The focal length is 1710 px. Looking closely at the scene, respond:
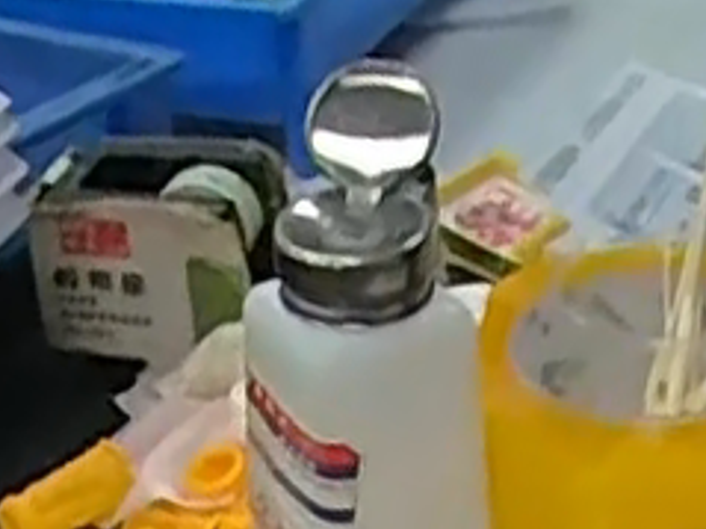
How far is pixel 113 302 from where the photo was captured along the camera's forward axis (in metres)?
0.560

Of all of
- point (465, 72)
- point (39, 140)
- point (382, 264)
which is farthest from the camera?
point (465, 72)

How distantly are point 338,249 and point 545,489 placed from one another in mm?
109

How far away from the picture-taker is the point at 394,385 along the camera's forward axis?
43.3cm

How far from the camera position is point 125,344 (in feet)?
1.861

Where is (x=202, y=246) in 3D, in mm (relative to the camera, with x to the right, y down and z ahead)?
(-48, -6, 539)

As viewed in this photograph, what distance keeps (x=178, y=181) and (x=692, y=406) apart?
17.6cm

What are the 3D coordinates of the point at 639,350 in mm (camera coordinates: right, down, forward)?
(87, 26, 529)

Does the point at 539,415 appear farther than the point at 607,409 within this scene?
No

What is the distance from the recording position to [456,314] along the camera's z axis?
429 millimetres

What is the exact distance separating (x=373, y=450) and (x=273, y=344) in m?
0.040

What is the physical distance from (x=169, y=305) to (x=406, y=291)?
0.518 ft

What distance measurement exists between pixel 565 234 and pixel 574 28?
0.760ft

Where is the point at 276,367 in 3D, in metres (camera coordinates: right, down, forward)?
(-0.019, 0.026, 0.430)

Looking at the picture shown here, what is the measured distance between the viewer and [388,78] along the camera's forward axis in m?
0.423

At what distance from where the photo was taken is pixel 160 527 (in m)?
0.493

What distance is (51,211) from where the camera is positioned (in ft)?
1.816

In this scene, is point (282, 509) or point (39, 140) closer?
point (282, 509)

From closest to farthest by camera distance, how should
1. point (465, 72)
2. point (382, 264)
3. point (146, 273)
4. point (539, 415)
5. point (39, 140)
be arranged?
point (382, 264) < point (539, 415) < point (146, 273) < point (39, 140) < point (465, 72)

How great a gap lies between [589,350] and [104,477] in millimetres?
152

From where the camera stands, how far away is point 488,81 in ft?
2.789

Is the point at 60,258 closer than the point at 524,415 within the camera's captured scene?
No

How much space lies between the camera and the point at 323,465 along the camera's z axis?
425 mm
